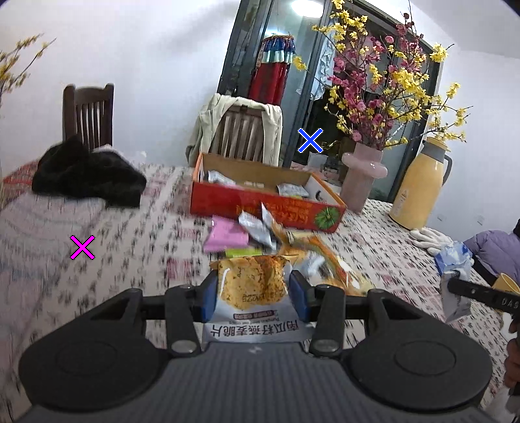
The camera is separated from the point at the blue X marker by 359 centimetres.
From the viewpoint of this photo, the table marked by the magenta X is 29 centimetres away.
